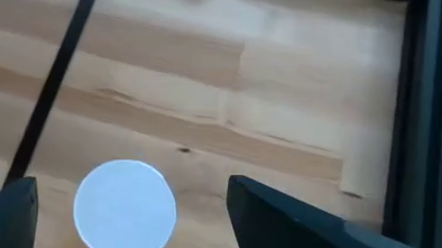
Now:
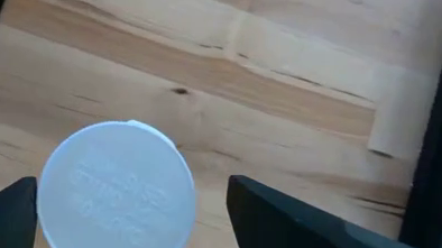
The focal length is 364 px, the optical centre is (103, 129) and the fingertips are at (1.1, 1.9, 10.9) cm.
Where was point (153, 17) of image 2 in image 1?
[161, 98]
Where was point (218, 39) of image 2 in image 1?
[211, 111]
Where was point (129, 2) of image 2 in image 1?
[144, 89]
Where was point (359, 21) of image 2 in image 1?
[319, 94]
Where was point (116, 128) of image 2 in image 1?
[122, 165]
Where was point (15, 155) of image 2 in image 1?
[62, 198]
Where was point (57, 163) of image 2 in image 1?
[83, 193]
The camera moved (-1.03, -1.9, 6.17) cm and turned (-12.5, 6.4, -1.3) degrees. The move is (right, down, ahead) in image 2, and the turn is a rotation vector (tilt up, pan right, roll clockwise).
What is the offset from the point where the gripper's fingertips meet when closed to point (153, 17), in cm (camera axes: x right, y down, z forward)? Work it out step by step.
Match in image 1: (161, 98)
Lens distortion: small
Corrected for the turn = (161, 98) rotated by (12.5, -6.4, 1.3) degrees = (123, 17)
Disparity in x = 123 - 153 = -30 px
Pixels from centre = 123 - 103 = 20 px
Depth = (focal length × move right - pixels from centre × move ahead) / disparity = (364 × (-1.03) - 20 × 6.17) / (-30) = (-374.92 - 123.4) / (-30) = -498.32 / (-30) = 16.6 cm
Right of the camera = (x - centre x) × depth / focal length = (153 - 103) × 16.6 / 364 = 2.3 cm
Down from the camera = (y - centre y) × depth / focal length = (17 - 129) × 16.6 / 364 = -5.1 cm
Offset = (right, down, depth) - fingertips = (2.3, -5.1, 16.6) - (1.1, 1.9, 10.9) = (1.2, -7.0, 5.7) cm
Between the fingers? no
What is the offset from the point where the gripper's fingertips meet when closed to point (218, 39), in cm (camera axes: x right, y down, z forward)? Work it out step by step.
Match in image 1: (211, 111)
Lens distortion: small
Corrected for the turn = (211, 111) rotated by (12.5, -6.4, 1.3) degrees = (172, 33)
Disparity in x = 172 - 218 = -46 px
Pixels from centre = 172 - 103 = 69 px
Depth = (focal length × move right - pixels from centre × move ahead) / disparity = (364 × (-1.03) - 69 × 6.17) / (-46) = (-374.92 - 425.73) / (-46) = -800.65 / (-46) = 17.4 cm
Right of the camera = (x - centre x) × depth / focal length = (218 - 103) × 17.4 / 364 = 5.5 cm
Down from the camera = (y - centre y) × depth / focal length = (39 - 129) × 17.4 / 364 = -4.3 cm
Offset = (right, down, depth) - fingertips = (5.5, -4.3, 17.4) - (1.1, 1.9, 10.9) = (4.4, -6.2, 6.5) cm
Between the fingers? no
